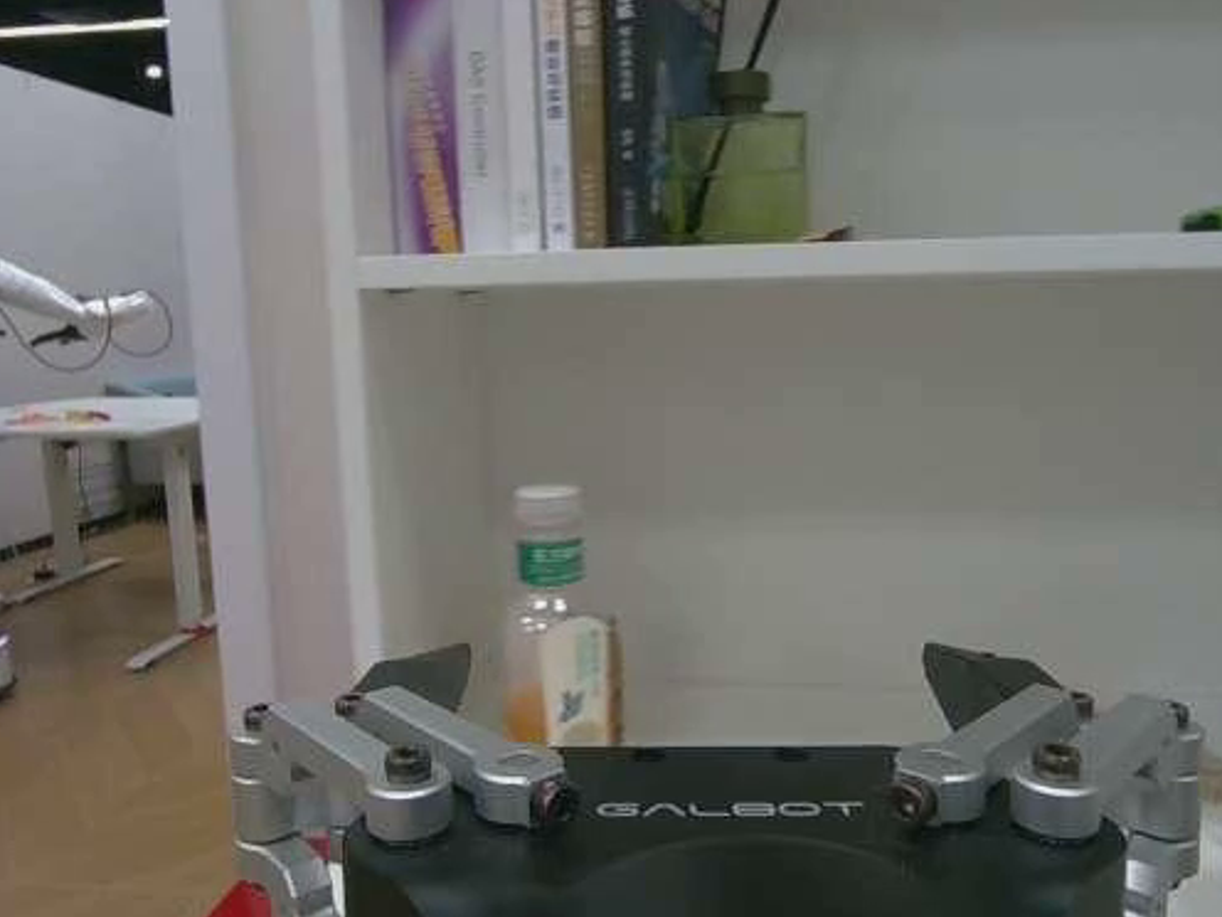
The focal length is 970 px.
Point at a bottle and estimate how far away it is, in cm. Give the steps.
Location: (550, 548)
Endpoints: (509, 611), (570, 616)
Apparent span = √((570 - 509)² + (616 - 611)²) = 61 px
Physical span ≈ 3.9 cm
Distance = focal length · physical span / apparent span = 970 · 3.9 / 61 = 62.0 cm
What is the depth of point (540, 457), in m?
0.81
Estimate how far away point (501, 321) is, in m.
0.79
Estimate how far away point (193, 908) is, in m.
1.77
